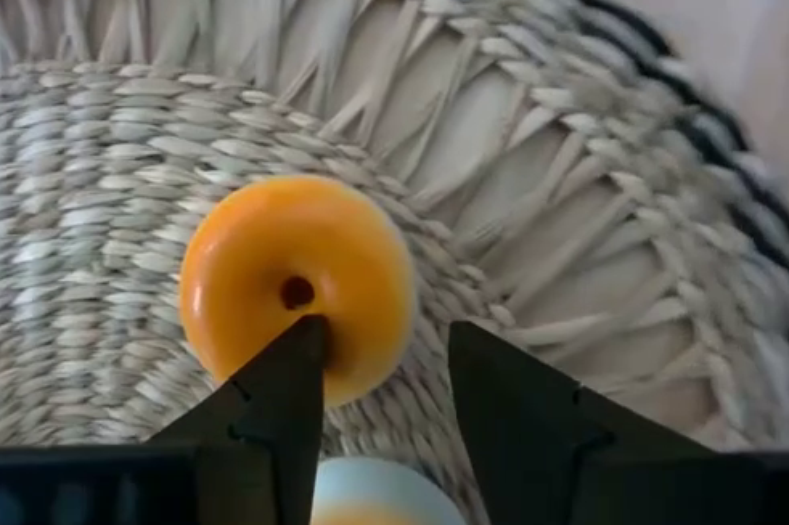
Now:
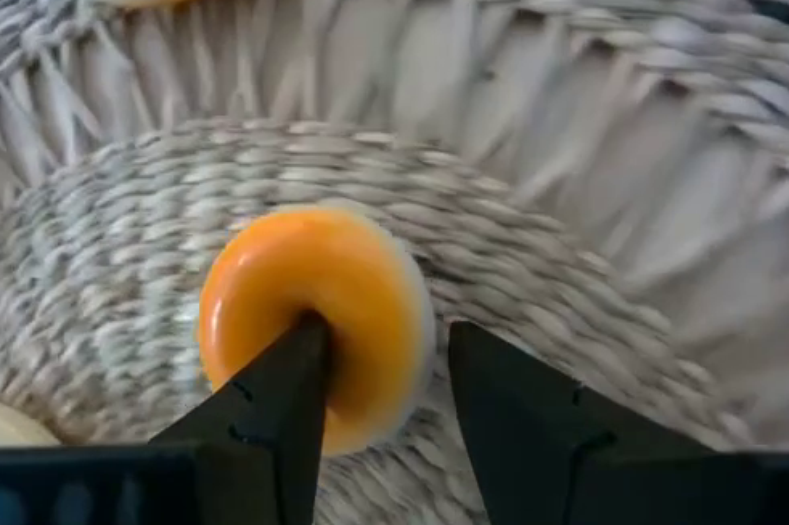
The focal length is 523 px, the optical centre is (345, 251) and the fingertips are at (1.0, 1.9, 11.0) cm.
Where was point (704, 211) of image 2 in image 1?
[476, 136]
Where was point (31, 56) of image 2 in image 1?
out of view
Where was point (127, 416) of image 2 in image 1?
out of view
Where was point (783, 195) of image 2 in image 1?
[530, 119]
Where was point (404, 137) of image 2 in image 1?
[225, 78]
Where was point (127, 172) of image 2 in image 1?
out of view
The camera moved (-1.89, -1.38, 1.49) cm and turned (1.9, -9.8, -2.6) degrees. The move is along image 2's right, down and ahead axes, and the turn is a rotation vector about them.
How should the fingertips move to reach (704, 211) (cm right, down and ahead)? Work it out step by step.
Same point in image 1: (476, 136)
Lens distortion: small
Without the rotation = (476, 136) rotated by (-1.9, 9.8, 2.6) degrees = (580, 156)
Disparity in x = 580 − 704 = -124 px
Pixels from centre = 580 − 345 = 235 px
Depth = (focal length × move right − pixels from centre × move ahead) ÷ disparity = (523 × (-1.89) − 235 × 1.49) ÷ (-124) = (-988.47 − 350.15) ÷ (-124) = -1338.62 ÷ (-124) = 10.8 cm
Right of the camera = (x − centre x) × depth ÷ focal length = (704 − 345) × 10.8 ÷ 523 = 7.4 cm
Down from the camera = (y − centre y) × depth ÷ focal length = (211 − 251) × 10.8 ÷ 523 = -0.8 cm
From the fingertips = (right, down, depth) − fingertips = (7.4, -0.8, 10.8) − (1.0, 1.9, 11.0) = (6.4, -2.7, -0.2) cm
Between the fingers? no
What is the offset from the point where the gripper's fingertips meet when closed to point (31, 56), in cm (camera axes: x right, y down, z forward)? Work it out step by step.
Same point in image 1: out of view, so can't triangulate
Estimated depth ≈ 14.8 cm
Right of the camera = (x − centre x) × depth ÷ focal length = (31 − 345) × 14.8 ÷ 523 = -8.9 cm
Down from the camera = (y − centre y) × depth ÷ focal length = (56 − 251) × 14.8 ÷ 523 = -5.5 cm
From the fingertips = (right, down, depth) − fingertips = (-8.9, -5.5, 14.8) − (1.0, 1.9, 11.0) = (-9.9, -7.4, 3.8) cm
Between the fingers? no
